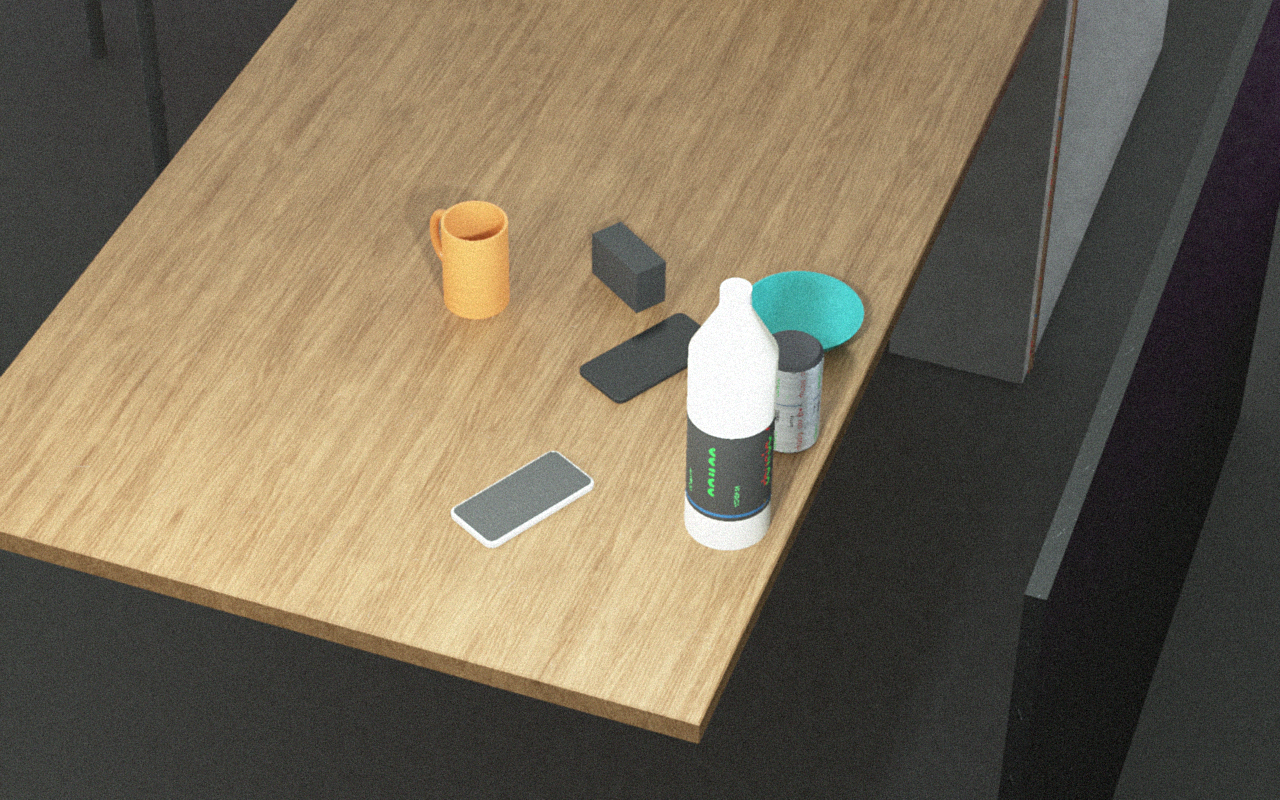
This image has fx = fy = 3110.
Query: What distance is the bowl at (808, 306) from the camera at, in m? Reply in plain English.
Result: The depth is 3.45 metres.
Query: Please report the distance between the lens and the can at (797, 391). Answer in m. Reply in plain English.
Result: Looks like 3.22 metres.
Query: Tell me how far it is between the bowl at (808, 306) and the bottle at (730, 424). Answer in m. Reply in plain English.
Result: Looks like 0.43 metres.
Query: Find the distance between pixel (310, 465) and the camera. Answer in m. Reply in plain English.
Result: That's 3.26 metres.
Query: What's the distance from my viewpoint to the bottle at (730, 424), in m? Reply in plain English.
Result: Roughly 3.06 metres from the viewpoint.
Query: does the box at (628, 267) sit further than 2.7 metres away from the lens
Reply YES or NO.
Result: YES
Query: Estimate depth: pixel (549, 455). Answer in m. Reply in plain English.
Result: Looks like 3.26 metres.
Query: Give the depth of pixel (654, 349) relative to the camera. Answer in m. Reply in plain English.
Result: 3.39 metres.
